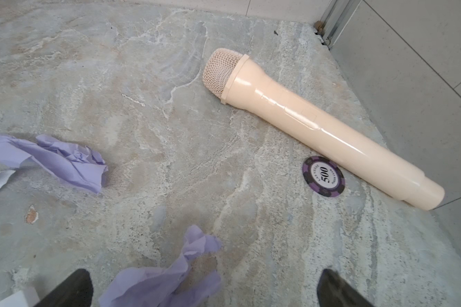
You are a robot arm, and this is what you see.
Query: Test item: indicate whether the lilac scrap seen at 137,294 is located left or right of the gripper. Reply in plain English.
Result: With the gripper as reference, the lilac scrap seen at 137,294 sits to the left.
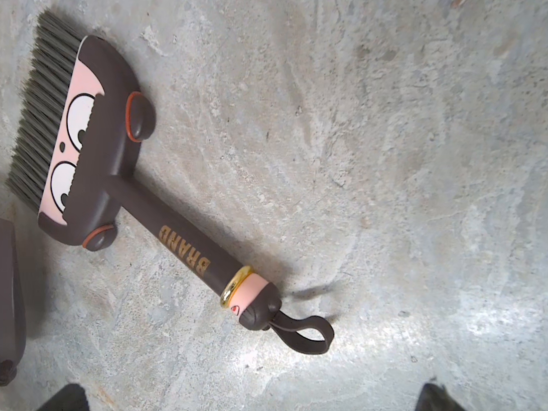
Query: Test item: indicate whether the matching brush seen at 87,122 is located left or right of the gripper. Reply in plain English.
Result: With the gripper as reference, the matching brush seen at 87,122 sits to the left.
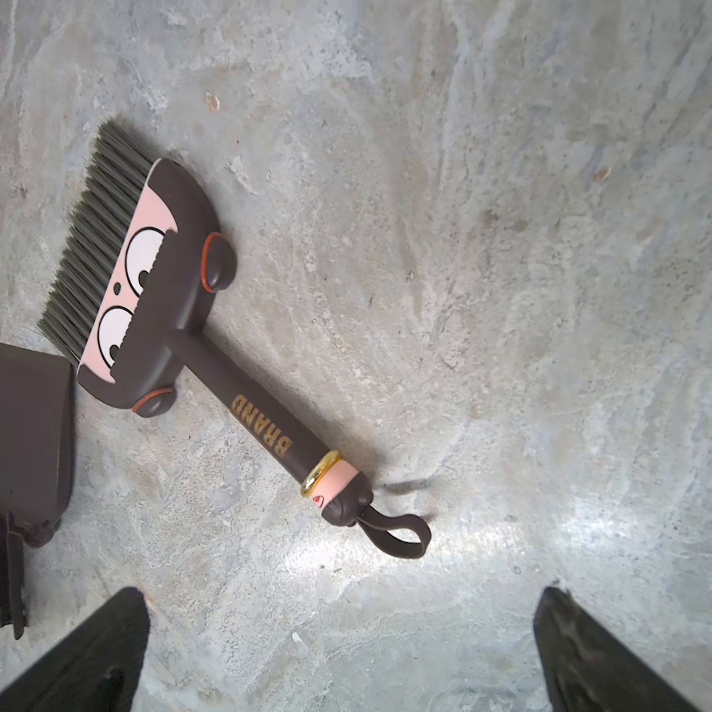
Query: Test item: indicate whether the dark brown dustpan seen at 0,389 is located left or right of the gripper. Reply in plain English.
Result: With the gripper as reference, the dark brown dustpan seen at 0,389 sits to the left.
